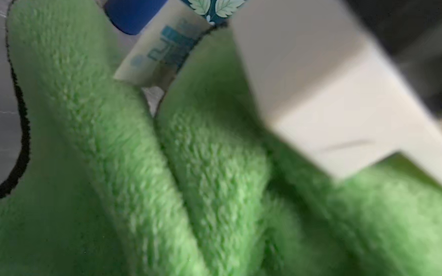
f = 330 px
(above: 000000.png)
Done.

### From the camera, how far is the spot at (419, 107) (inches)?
2.0 inches

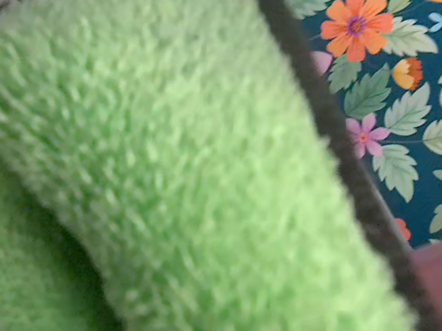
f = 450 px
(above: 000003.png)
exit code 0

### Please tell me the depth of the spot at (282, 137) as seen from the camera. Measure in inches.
2.0 inches

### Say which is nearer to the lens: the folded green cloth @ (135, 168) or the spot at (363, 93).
The folded green cloth @ (135, 168)

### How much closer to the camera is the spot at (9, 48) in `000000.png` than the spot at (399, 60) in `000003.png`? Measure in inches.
22.3 inches

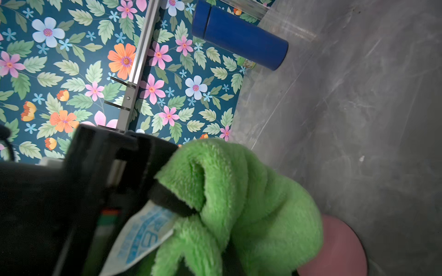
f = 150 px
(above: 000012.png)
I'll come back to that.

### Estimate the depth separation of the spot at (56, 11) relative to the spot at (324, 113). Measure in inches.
11.2 inches

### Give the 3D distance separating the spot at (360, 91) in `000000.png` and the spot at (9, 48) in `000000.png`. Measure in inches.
2.9 inches

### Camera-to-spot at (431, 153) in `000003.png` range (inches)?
25.5 inches

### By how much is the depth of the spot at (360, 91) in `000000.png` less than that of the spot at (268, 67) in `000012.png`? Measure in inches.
13.6 inches

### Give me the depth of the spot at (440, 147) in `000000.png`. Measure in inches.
2.2 inches

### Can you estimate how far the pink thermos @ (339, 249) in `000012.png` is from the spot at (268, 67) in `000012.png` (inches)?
14.3 inches

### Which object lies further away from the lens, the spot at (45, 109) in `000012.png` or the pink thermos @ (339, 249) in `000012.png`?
The spot at (45, 109) in `000012.png`

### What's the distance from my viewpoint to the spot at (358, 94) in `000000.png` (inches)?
1.8 inches

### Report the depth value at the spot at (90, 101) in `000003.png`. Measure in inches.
1.8 inches

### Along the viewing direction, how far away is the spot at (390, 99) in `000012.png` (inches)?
6.0 inches

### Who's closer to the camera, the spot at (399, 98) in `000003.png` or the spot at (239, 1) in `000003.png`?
The spot at (239, 1) in `000003.png`

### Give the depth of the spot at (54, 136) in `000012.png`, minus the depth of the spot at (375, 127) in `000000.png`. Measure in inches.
18.7 inches

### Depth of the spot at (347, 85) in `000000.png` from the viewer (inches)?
1.8 inches

